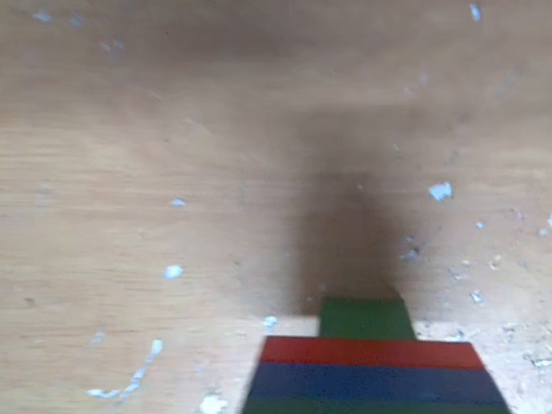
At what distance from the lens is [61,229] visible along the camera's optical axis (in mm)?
203

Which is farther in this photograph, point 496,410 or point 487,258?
point 487,258

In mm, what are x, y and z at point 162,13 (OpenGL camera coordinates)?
(-38, 61, -188)

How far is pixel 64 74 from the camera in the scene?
194mm

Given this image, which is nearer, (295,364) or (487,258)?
(295,364)

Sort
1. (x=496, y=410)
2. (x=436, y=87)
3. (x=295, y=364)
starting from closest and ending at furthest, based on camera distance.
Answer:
(x=496, y=410) → (x=295, y=364) → (x=436, y=87)

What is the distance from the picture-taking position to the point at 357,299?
197mm

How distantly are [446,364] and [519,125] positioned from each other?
0.289 ft

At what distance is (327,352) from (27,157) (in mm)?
129

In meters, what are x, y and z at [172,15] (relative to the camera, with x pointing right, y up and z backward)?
(-0.034, 0.060, -0.187)

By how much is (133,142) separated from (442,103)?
0.359 ft

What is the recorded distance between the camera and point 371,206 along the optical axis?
0.626 ft

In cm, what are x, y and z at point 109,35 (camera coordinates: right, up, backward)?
(-5.6, 5.4, -19.0)

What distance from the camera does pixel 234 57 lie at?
187 millimetres

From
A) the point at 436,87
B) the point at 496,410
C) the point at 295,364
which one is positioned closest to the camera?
the point at 496,410

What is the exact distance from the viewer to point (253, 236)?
197mm

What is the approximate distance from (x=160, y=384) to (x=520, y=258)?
0.469ft

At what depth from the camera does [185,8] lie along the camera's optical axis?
0.187 m

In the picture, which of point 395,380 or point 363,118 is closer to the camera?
point 395,380

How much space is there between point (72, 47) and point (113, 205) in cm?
5.3

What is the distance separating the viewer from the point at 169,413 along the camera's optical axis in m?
0.212

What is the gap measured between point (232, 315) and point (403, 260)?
0.067 metres

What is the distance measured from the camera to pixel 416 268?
0.633 feet
